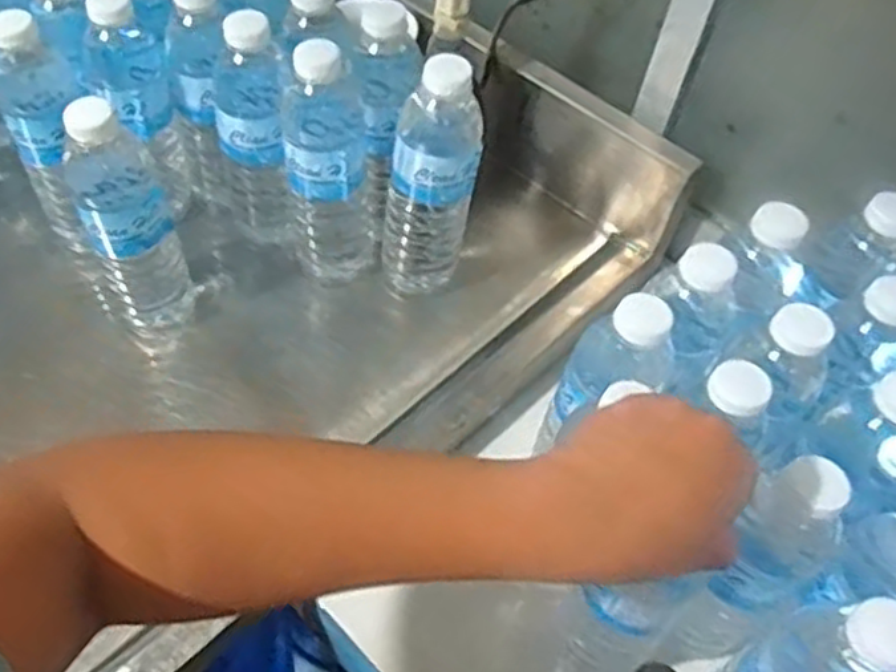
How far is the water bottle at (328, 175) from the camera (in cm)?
65.8
